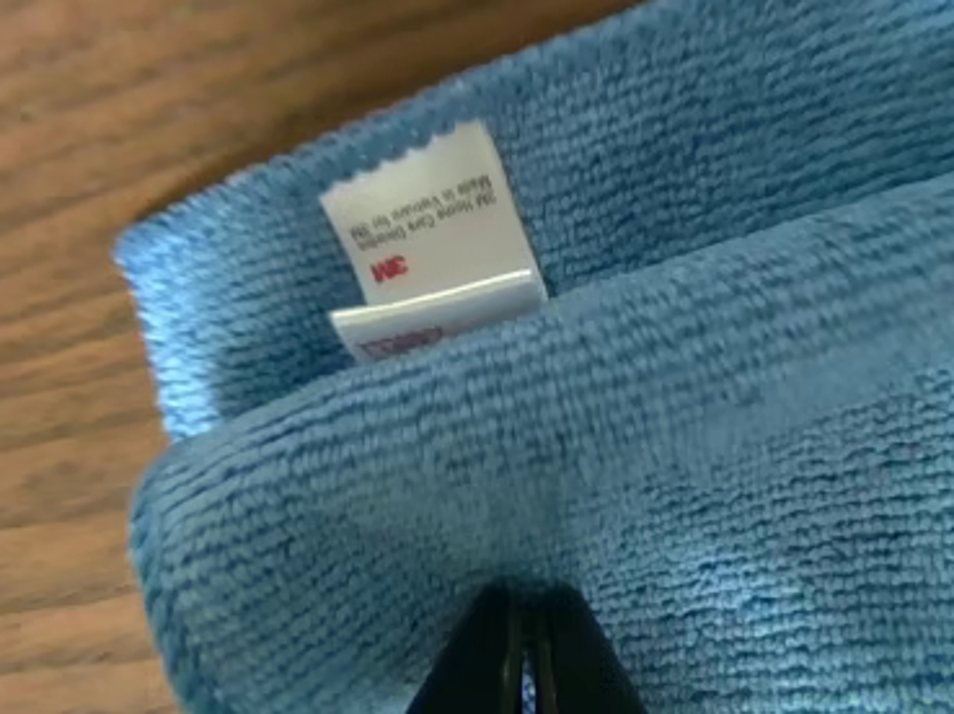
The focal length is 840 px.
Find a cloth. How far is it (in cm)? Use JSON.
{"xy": [898, 425], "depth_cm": 8.5}
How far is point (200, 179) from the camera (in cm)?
10.4
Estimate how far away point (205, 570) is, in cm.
8.1
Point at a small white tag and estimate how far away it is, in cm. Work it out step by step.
Pixel: (422, 216)
Opposite edges: (355, 267), (516, 210)
Size in pixels = √((516 - 355)² + (267 - 210)²) = 171 px
Real size ≈ 1.9 cm
Distance = focal length · real size / size in pixels = 840 · 1.9 / 171 = 9.3 cm
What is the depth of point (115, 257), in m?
0.104
